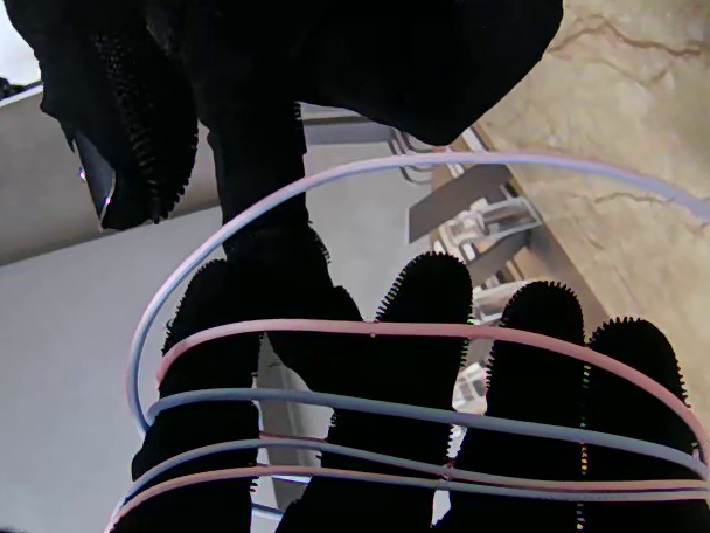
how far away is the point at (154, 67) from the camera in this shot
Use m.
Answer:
0.10 m
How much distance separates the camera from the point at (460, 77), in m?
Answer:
0.14 m
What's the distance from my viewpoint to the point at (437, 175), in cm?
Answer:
75 cm
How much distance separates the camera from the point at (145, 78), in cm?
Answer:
10 cm
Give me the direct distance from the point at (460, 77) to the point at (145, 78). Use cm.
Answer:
7 cm
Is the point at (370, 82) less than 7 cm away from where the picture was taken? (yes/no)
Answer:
no
